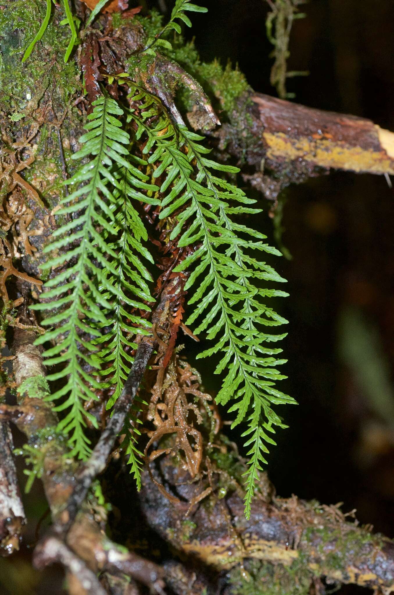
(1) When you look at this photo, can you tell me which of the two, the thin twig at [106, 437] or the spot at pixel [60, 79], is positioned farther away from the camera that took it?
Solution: It's the spot at pixel [60, 79].
